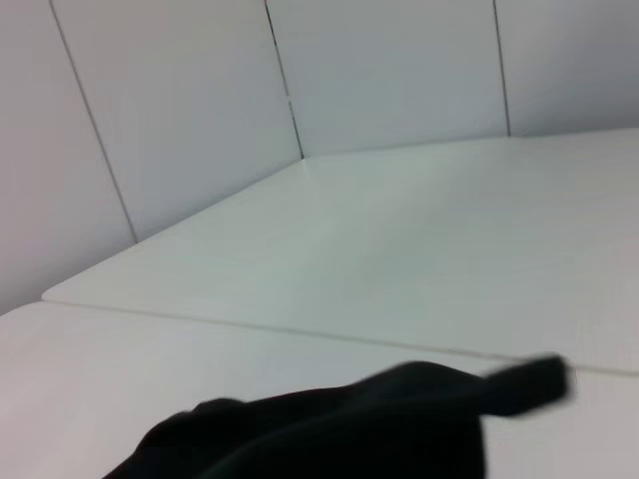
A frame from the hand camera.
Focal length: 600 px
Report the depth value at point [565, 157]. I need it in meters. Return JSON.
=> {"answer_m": 0.792}
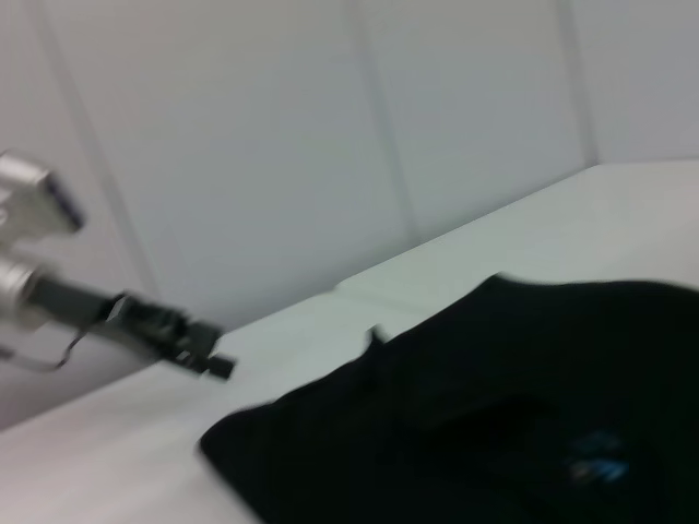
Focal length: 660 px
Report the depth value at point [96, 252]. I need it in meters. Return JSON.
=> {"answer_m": 0.802}
